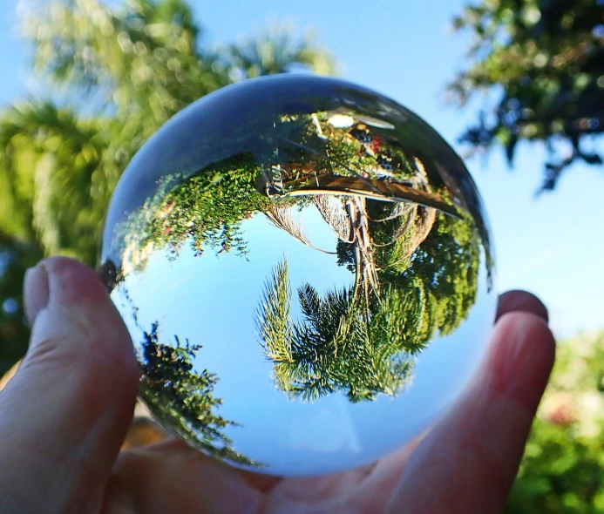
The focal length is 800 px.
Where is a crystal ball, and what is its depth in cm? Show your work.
Position in the image: (299, 273)
Endpoints: (233, 84), (365, 461)
Size in the image = sqrt((365 - 233)^2 + (461 - 84)^2) = 399 px
Physical size ≈ 8.0 cm
Depth = focal length * physical size / size in the image = 800 * 8.0 / 399 = 16.0 cm
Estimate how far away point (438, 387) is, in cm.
17.0
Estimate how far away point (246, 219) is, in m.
0.153
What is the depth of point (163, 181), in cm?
16.5
